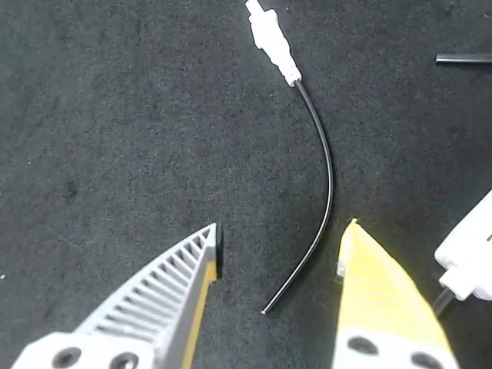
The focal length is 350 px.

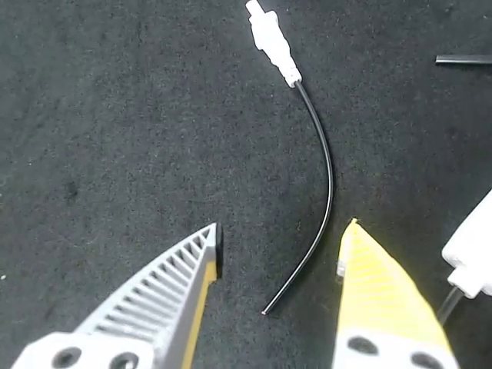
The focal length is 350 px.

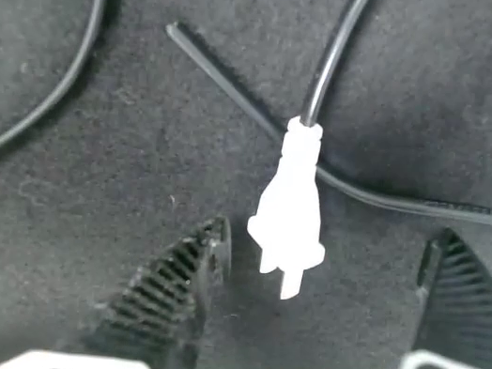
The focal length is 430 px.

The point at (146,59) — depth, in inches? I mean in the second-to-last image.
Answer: 8.3 inches.
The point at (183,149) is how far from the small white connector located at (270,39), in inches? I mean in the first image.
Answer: 3.0 inches.
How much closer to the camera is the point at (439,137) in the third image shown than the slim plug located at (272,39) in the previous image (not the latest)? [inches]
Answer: 3.0 inches.
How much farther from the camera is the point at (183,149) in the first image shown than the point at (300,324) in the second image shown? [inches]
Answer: 1.2 inches.
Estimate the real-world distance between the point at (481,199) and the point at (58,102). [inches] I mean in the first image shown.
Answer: 9.1 inches.
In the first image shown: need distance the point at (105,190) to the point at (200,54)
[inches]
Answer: 3.7 inches.
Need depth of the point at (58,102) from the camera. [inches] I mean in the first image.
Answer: 8.2 inches.
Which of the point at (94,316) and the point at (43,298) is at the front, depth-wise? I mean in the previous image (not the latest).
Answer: The point at (94,316).
